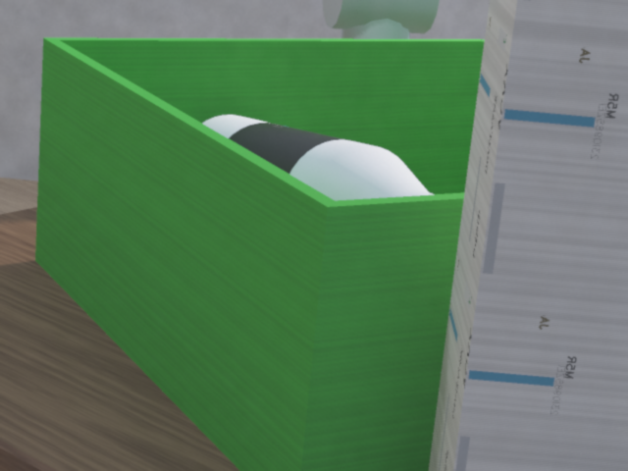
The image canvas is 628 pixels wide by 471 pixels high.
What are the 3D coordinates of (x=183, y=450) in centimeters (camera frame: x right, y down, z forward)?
(-5.1, 8.5, 55.1)

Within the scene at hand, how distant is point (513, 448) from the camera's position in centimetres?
43.3

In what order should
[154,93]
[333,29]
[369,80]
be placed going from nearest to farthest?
[154,93], [369,80], [333,29]

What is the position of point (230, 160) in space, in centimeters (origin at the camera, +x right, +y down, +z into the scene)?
(-3.2, -2.8, 53.0)

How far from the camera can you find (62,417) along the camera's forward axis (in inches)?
22.43

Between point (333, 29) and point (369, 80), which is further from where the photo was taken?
point (333, 29)

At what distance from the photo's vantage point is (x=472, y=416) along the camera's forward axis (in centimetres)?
43.0

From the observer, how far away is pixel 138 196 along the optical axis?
2.012 feet

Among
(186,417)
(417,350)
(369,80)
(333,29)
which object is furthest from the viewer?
(333,29)

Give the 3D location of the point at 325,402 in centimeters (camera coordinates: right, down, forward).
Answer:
(0.4, 5.9, 49.1)

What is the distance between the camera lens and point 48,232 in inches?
28.61

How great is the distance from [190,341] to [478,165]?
180 millimetres

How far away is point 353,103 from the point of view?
80.8 cm

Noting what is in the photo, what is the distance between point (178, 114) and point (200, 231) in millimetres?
53

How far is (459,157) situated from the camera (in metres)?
0.856

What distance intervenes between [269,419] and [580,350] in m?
0.137

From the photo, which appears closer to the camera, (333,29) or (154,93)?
(154,93)

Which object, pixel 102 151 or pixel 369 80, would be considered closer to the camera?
pixel 102 151

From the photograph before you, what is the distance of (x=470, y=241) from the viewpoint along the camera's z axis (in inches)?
17.44

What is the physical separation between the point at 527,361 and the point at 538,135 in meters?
0.070

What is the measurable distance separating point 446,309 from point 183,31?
2.898m

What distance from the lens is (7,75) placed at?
337.8 cm

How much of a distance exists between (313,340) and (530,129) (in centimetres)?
12.0
